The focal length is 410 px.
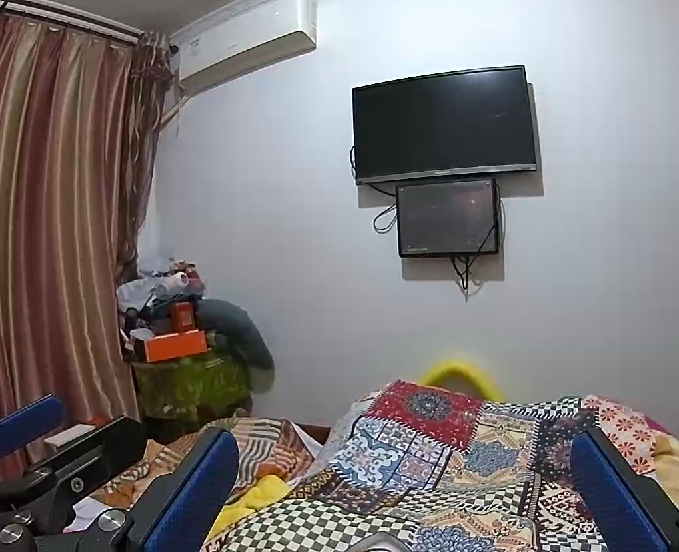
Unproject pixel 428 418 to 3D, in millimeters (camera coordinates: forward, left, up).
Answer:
(885, -199, -325)

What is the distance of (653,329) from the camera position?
1.25 meters

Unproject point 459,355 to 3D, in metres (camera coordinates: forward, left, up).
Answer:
(1.609, -0.488, -0.321)

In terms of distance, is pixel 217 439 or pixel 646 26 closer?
pixel 217 439

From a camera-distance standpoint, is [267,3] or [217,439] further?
[267,3]

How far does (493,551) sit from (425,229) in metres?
1.28

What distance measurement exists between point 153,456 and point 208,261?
1.24m

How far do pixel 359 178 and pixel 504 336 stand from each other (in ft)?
2.85

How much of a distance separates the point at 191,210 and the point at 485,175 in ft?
5.11

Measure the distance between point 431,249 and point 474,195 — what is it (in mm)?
265

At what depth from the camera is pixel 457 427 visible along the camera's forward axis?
85.3cm

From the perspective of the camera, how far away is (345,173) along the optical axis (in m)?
1.78

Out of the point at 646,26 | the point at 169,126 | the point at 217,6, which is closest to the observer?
the point at 646,26

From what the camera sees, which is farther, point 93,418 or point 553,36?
point 93,418

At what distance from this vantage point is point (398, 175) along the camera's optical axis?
1.60m

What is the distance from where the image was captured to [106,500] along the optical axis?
0.81 metres

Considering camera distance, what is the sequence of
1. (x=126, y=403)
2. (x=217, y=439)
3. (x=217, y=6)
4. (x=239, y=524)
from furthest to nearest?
(x=217, y=6)
(x=126, y=403)
(x=239, y=524)
(x=217, y=439)

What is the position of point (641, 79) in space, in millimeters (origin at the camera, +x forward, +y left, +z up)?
(1192, -1159, 847)

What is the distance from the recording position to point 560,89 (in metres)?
1.35

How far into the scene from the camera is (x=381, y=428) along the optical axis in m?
0.83

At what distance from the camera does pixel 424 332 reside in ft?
5.47

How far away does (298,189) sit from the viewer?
188.5 cm

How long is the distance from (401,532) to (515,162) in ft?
4.38
